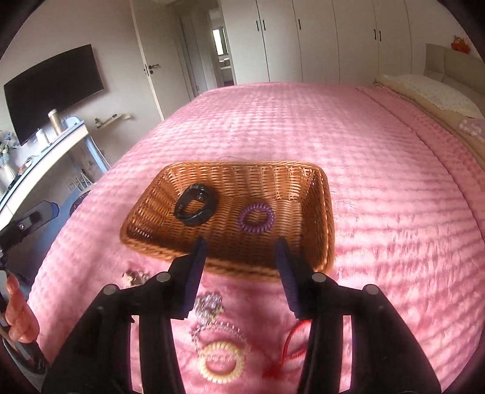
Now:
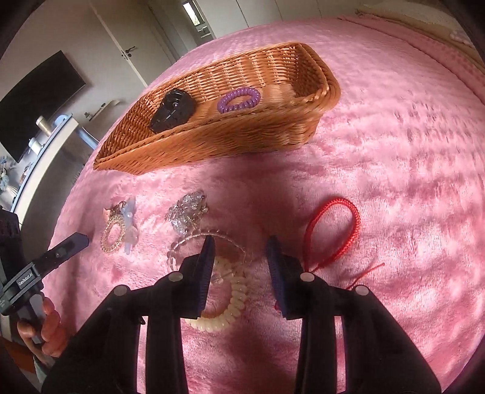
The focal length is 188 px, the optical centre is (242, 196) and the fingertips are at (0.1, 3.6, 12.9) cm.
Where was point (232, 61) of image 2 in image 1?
[257, 167]
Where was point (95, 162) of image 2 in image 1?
[122, 237]
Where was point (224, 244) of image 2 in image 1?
[233, 337]
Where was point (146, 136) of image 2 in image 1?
[167, 214]
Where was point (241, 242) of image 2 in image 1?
[245, 337]
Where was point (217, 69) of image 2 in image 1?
[241, 170]
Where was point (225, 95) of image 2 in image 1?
[245, 205]
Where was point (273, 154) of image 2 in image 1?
[275, 279]
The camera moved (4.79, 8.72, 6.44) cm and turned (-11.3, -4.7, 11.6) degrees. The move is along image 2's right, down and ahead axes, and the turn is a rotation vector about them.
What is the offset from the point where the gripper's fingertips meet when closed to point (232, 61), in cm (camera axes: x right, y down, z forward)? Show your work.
Match in image 1: (257, 167)
Lens distortion: too large to triangulate
Depth ≈ 22.4 cm
Right of the camera ≈ -1.4 cm
Down from the camera ≈ -20.1 cm
From the fingertips = (right, down, depth) − fingertips = (-1.4, -20.1, 22.4) − (0.1, 3.6, 12.9) = (-1.5, -23.7, 9.5) cm
Between the fingers? no
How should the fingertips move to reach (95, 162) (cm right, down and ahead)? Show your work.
Match in image 1: (122, 237)
Lens distortion: too large to triangulate
Depth ≈ 18.5 cm
Right of the camera ≈ -19.0 cm
Down from the camera ≈ -4.5 cm
From the fingertips = (right, down, depth) − fingertips = (-19.0, -4.5, 18.5) − (0.1, 3.6, 12.9) = (-19.1, -8.1, 5.6) cm
Between the fingers? no
